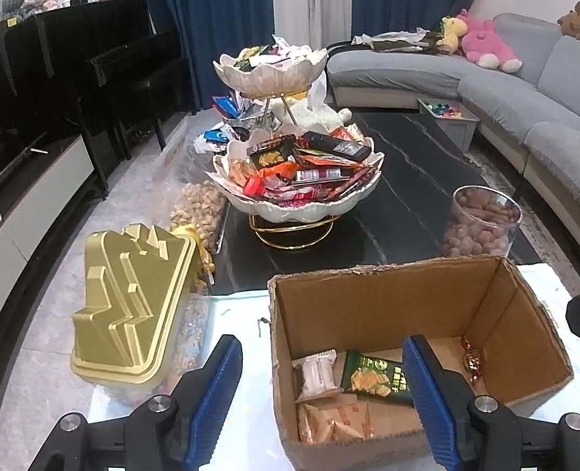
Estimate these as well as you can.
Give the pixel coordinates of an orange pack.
(337, 419)

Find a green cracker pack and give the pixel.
(373, 374)

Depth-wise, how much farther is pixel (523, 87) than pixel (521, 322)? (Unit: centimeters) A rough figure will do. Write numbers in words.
One hundred twelve centimetres.

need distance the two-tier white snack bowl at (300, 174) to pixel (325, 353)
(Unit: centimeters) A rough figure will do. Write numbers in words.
Twenty-six centimetres.

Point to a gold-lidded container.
(130, 300)

